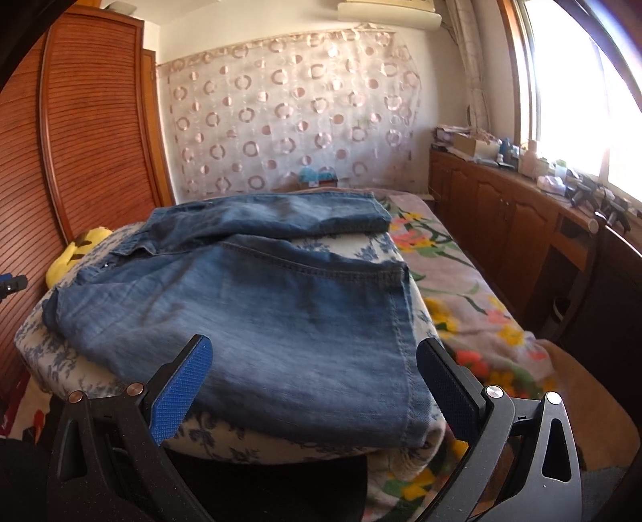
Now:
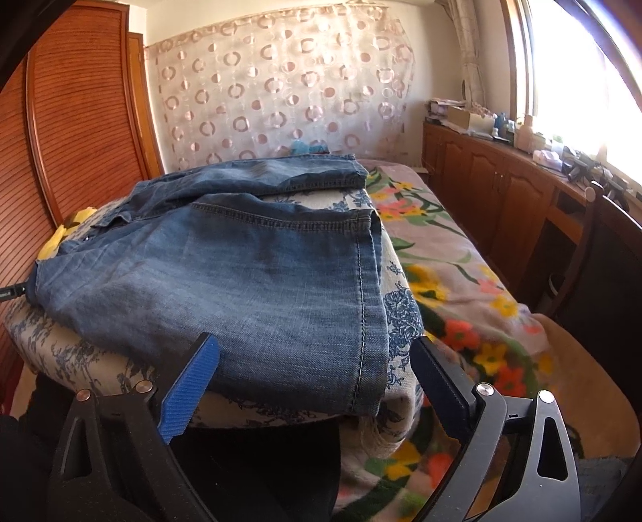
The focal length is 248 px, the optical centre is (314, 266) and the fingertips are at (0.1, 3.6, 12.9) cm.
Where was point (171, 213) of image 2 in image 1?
[202, 251]
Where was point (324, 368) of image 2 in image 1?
[384, 413]
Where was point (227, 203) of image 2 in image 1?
[263, 248]
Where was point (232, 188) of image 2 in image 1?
[262, 229]
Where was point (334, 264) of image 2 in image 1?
[373, 314]
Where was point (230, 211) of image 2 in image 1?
[266, 257]
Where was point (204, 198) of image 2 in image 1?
[236, 239]
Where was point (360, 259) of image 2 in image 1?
[395, 310]
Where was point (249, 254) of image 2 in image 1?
[290, 302]
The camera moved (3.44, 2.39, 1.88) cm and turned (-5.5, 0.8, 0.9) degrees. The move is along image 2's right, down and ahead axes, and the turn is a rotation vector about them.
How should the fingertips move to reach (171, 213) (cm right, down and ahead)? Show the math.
Match in image 1: (202, 251)
Lens distortion: too large to triangulate
Depth by eye ~ 27.7 cm
Right of the camera ~ -18.4 cm
Down from the camera ~ -6.8 cm
From the fingertips = (right, down, depth) - fingertips = (-18.4, -6.8, 27.7) - (0.1, 3.6, 12.9) = (-18.5, -10.4, 14.8) cm
Would closing now pinch that exact spot? no
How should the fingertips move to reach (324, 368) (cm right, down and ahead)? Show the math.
Match in image 1: (384, 413)
Lens distortion: too large to triangulate
Depth by eye ~ 10.7 cm
Right of the camera ~ 0.5 cm
Down from the camera ~ 4.7 cm
From the fingertips = (right, down, depth) - fingertips = (0.5, 4.7, 10.7) - (0.1, 3.6, 12.9) = (0.4, 1.1, -2.2) cm
Would closing now pinch that exact spot? yes
